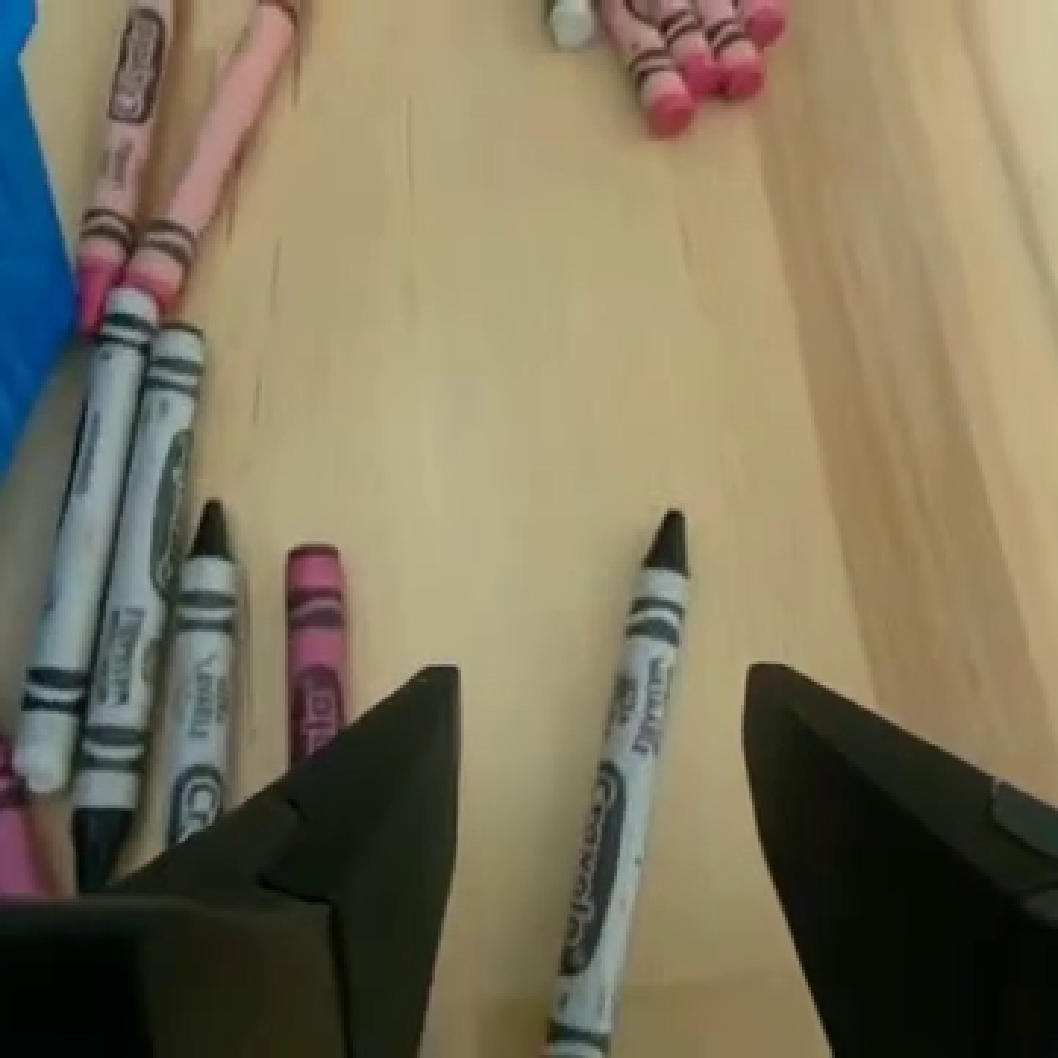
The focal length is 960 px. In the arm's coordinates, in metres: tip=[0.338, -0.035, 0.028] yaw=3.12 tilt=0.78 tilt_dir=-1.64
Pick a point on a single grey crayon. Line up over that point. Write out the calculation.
Single grey crayon: pixel (624, 721)
Going straight down, the gripper lands at: (579, 761)
Offset right in the picture ≈ 0.007 m
Offset up in the picture ≈ 0.005 m
Picture right, in the arm's axes = (cos(yaw), sin(yaw)) = (cos(3.12), sin(3.12)) = (-1.000, 0.022)
Picture up, in the arm's axes = (-sin(yaw), cos(yaw)) = (-0.022, -1.000)
Move = offset right × picture right + offset up × picture up = 0.007 × (-1.000, 0.022) + 0.005 × (-0.022, -1.000) = (-0.007, -0.005) m
Target = tip + move = (0.338, -0.035) + (-0.007, -0.005) = (0.331, -0.040) m
Length of the move = √((-0.007)² + (-0.005)²) = 0.009 m
Already lined up (within 0.02 m)? 0.009 < 0.02, so yes
